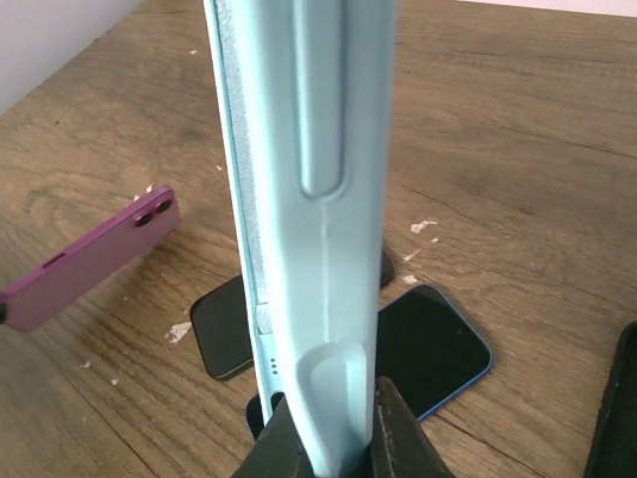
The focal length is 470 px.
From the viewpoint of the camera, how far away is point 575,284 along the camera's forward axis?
11.19 inches

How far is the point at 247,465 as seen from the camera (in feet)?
0.20

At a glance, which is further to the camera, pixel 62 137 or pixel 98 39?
pixel 98 39

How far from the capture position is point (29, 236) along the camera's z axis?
1.549 ft

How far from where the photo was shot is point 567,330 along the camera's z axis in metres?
0.27

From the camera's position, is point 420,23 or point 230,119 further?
point 420,23

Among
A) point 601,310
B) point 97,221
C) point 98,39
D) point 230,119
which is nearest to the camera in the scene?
point 230,119

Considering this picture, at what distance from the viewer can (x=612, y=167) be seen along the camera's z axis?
325 mm

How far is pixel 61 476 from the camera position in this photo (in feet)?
1.02

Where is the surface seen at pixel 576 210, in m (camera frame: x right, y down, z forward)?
(0.179, -0.020, 0.314)

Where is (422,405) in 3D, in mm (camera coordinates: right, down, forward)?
(59, 95, 262)

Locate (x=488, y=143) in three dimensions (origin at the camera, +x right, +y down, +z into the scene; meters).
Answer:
(0.138, -0.077, 0.371)

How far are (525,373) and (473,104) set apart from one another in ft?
0.79

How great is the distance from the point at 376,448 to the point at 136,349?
0.32 meters

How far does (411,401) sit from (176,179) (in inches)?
12.22

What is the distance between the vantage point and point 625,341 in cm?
25.5

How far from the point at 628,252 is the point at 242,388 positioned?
0.26 metres

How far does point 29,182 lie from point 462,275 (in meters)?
0.48

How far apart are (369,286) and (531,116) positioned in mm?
380

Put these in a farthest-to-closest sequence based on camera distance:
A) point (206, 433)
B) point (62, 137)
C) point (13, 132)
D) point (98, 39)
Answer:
1. point (98, 39)
2. point (13, 132)
3. point (62, 137)
4. point (206, 433)

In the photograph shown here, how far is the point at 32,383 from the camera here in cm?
36.4

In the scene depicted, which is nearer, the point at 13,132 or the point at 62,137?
the point at 62,137

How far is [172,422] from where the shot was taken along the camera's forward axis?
1.020 ft
